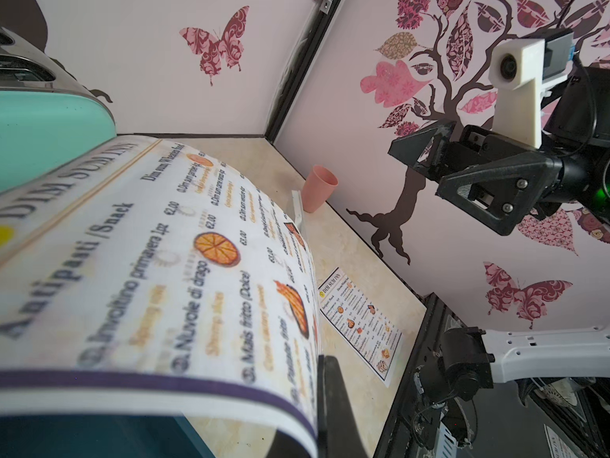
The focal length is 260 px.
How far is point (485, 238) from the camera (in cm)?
68.7
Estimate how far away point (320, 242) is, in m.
0.665
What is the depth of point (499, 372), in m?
0.408
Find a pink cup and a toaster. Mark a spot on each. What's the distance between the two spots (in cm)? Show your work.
Pink cup: at (321, 184), depth: about 65.3 cm
Toaster: at (17, 119), depth: about 23.9 cm
Difference in the image plane: about 29.2 cm
Depth difference = 65.3 - 23.9 = 41.4 cm
Total distance = sqrt(difference in the image plane^2 + depth difference^2) = sqrt(29.2^2 + 41.4^2) = 50.7 cm
